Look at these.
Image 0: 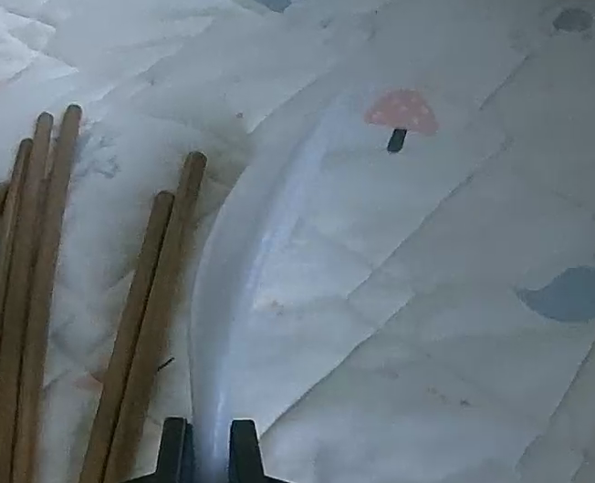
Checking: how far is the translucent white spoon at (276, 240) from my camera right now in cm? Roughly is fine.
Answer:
19 centimeters
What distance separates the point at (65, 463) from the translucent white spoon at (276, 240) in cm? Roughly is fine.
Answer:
10 centimeters
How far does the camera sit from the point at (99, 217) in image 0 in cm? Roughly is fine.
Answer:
20 centimeters
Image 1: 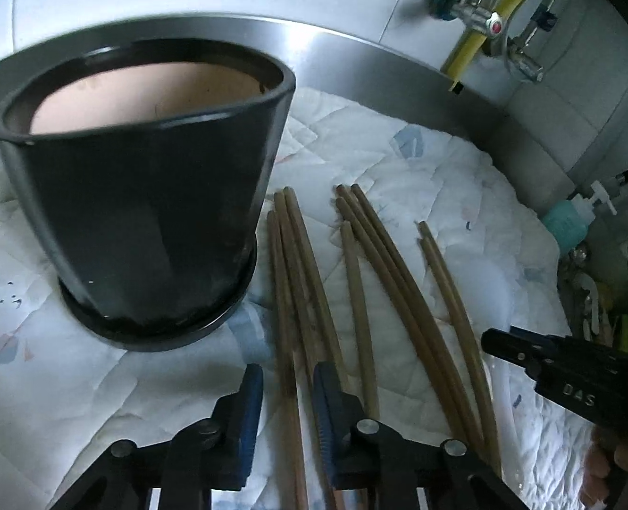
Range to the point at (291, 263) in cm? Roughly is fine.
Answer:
16 centimeters
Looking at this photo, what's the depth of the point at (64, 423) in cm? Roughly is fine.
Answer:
8 centimeters
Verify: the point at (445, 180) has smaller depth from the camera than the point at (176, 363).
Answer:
No
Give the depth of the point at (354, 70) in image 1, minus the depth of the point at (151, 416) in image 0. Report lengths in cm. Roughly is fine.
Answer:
7 centimeters
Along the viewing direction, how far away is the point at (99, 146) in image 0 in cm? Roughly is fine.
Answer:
22 centimeters
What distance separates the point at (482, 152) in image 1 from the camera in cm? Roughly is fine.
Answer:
36 centimeters
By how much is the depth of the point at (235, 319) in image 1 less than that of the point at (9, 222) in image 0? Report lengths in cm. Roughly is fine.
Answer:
6 centimeters
